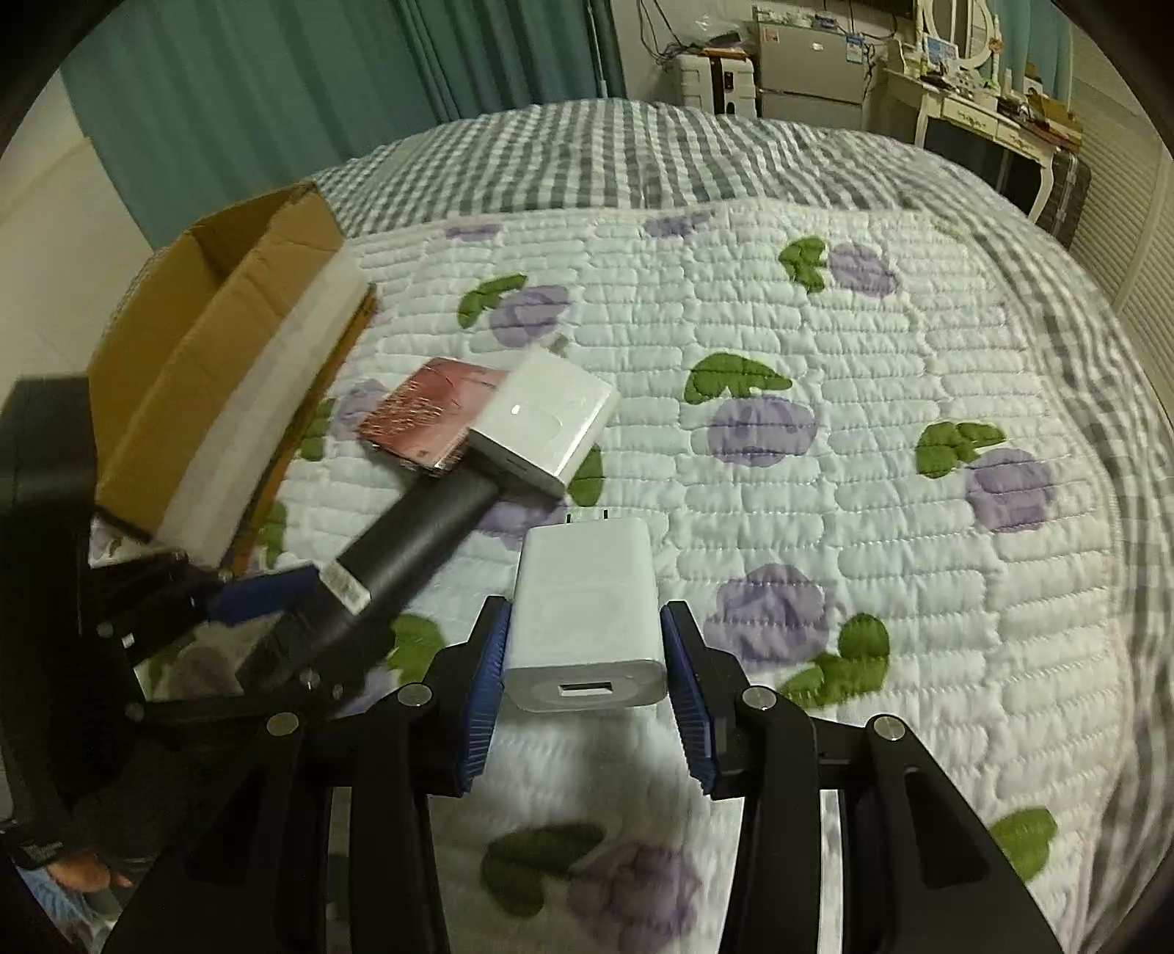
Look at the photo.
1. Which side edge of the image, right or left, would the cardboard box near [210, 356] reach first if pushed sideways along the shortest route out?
left
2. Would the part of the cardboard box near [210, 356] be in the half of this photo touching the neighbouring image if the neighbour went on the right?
no
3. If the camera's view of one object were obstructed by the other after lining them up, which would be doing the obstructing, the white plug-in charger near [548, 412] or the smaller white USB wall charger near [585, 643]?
the smaller white USB wall charger
